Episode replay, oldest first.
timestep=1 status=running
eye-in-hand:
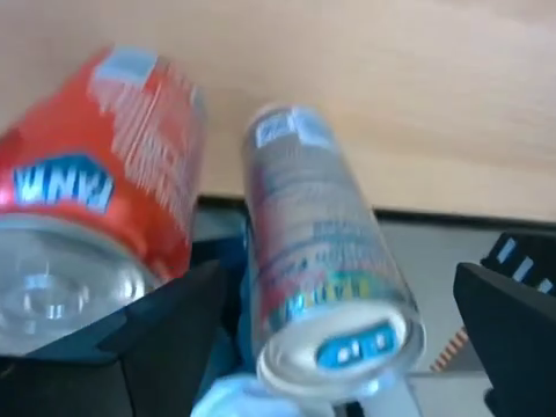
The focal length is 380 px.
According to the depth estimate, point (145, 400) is 66 millimetres from the camera.
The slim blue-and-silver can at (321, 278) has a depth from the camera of 102 millimetres.
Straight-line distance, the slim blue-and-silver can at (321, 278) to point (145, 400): 52 millimetres.
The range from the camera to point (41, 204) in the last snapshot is 91 millimetres.
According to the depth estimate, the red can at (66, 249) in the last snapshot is 95 millimetres from the camera.
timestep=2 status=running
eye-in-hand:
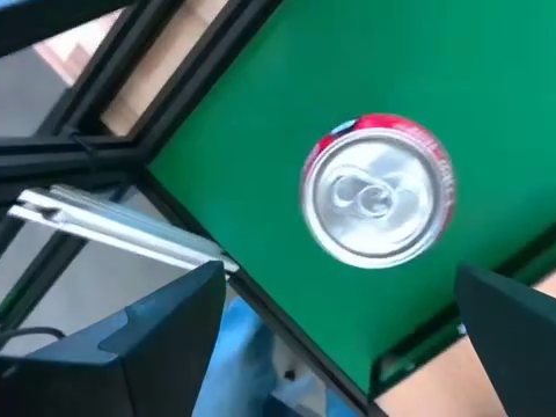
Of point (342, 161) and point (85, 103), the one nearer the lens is point (342, 161).
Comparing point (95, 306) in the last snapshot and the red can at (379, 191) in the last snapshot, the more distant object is point (95, 306) in the last snapshot.
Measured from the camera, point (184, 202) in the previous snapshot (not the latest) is 121 millimetres away.
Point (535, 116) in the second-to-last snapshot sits 221 millimetres from the camera.
